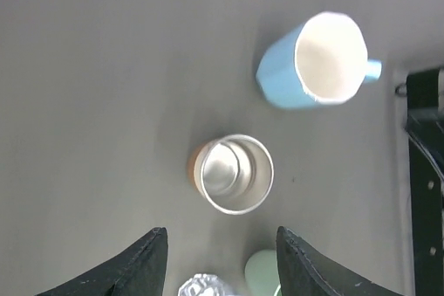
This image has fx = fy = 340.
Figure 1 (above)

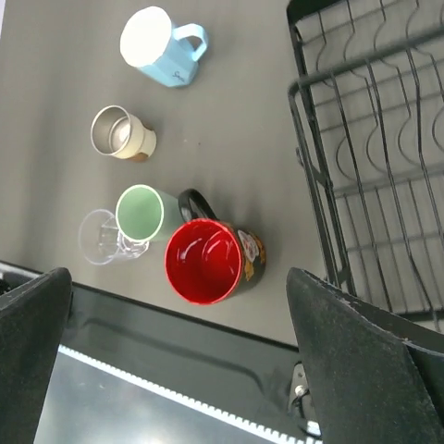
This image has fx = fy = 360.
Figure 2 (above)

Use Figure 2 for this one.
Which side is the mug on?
left

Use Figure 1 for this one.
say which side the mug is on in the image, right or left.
right

